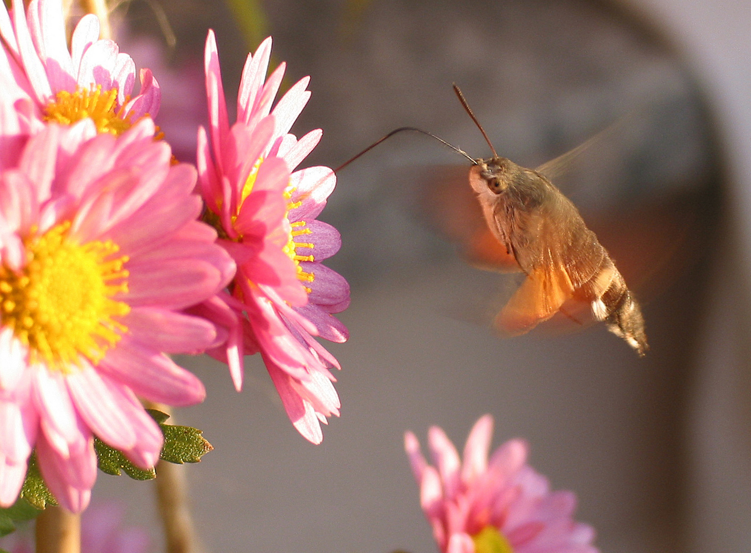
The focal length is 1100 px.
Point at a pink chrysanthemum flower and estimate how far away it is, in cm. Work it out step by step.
Position in the image: (272, 238)
Endpoints: (209, 30), (308, 439)
Size in pixels = sqrt((308 - 209)^2 + (439 - 30)^2) = 421 px
Actual size: about 5.3 cm
Distance = focal length * actual size / size in pixels = 1100 * 5.3 / 421 = 13.8 cm
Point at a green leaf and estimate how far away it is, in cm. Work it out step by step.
Position in the image: (170, 449)
Endpoints: (98, 463), (205, 439)
Size in pixels = sqrt((205 - 98)^2 + (463 - 439)^2) = 110 px
Actual size: about 1.4 cm
Distance = focal length * actual size / size in pixels = 1100 * 1.4 / 110 = 14.0 cm
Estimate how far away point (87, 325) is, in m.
0.137
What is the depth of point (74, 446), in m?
0.123
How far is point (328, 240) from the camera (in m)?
0.175
